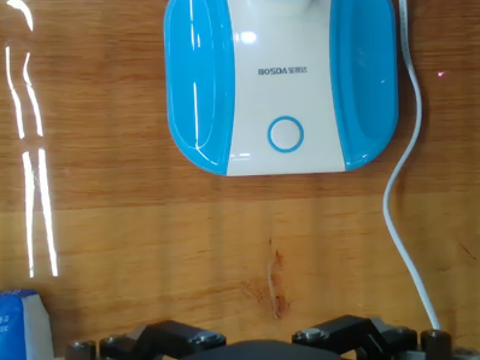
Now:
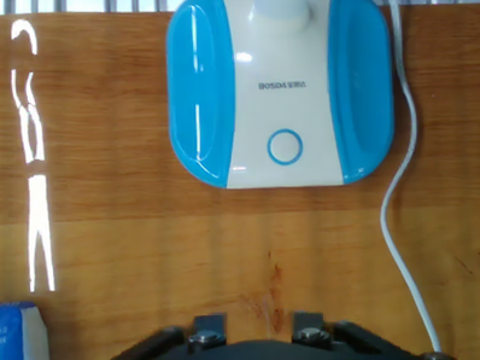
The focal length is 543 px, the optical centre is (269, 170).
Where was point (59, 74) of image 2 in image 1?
[56, 59]
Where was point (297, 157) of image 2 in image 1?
[298, 144]
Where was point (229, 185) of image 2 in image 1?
[229, 172]
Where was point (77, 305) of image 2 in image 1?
[79, 292]
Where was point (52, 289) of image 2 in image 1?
[55, 275]
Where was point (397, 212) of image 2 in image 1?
[400, 198]
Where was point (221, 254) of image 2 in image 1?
[222, 241]
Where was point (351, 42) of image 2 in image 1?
[354, 25]
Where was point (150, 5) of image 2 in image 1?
out of view
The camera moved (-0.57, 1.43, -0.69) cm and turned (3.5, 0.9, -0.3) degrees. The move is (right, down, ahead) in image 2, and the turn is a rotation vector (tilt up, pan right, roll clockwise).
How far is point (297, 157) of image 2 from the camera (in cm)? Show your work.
Match in image 1: (298, 144)
Lens distortion: small
With the camera's turn undone = (298, 144) rotated by (-3.5, -0.9, 0.3) degrees = (289, 177)
Shift in y = 177 - 157 = 20 px
Pixels from centre = 177 - 170 = 7 px
Depth = (focal length · move down - pixels from centre · move ahead) / shift = (543 · 1.43 - 7 · (-0.69)) / 20 = (776.49 - (-4.83)) / 20 = 781.32 / 20 = 39.1 cm
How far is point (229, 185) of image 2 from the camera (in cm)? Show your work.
Match in image 1: (229, 172)
Lens distortion: small
With the camera's turn undone = (229, 172) rotated by (-3.5, -0.9, 0.3) degrees = (220, 205)
Shift in y = 205 - 185 = 20 px
Pixels from centre = 205 - 170 = 35 px
Depth = (focal length · move down - pixels from centre · move ahead) / shift = (543 · 1.43 - 35 · (-0.69)) / 20 = (776.49 - (-24.15)) / 20 = 800.64 / 20 = 40.0 cm
